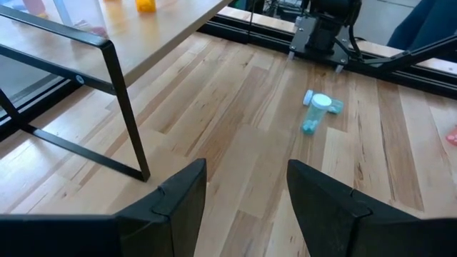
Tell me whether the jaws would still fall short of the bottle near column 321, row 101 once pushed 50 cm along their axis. No.
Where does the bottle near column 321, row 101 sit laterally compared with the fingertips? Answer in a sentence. To be in line with the bottle near column 321, row 101, the fingertips should slide 11.9 cm to the right.
